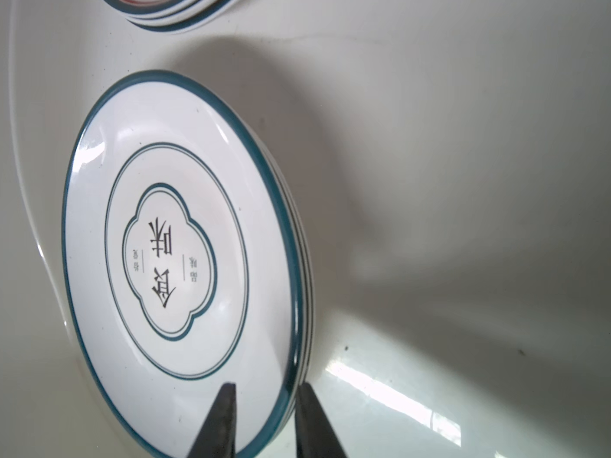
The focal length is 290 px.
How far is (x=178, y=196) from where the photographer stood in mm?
135

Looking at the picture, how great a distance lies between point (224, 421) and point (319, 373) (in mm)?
65

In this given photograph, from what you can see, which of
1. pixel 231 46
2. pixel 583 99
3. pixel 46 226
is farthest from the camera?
pixel 46 226

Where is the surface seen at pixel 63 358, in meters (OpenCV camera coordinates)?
(-0.186, 0.093, 0.199)

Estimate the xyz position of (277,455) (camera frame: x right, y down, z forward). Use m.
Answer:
(-0.015, 0.106, 0.145)

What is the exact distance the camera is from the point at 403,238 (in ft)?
0.35

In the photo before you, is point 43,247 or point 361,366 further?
point 43,247

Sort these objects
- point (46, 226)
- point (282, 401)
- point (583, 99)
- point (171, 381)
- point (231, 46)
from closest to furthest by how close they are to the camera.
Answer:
point (583, 99), point (282, 401), point (231, 46), point (171, 381), point (46, 226)

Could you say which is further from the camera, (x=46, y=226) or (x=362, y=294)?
(x=46, y=226)

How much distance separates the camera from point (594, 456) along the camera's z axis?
0.09 meters

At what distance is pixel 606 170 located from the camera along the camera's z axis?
8.6 centimetres

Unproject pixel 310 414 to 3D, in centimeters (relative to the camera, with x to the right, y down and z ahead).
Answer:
(0.1, 4.6, 7.9)

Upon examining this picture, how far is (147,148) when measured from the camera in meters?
0.14

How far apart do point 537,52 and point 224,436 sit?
12.4cm

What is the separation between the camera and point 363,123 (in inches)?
4.22

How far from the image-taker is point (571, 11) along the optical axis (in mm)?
85

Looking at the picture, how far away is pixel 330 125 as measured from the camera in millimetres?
113

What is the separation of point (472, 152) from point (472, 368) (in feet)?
0.22

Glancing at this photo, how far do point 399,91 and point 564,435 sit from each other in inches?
4.28

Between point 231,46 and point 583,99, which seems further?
point 231,46

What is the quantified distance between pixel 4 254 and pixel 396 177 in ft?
0.78

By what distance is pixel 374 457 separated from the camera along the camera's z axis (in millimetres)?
123

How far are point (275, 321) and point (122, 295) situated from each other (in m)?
0.12
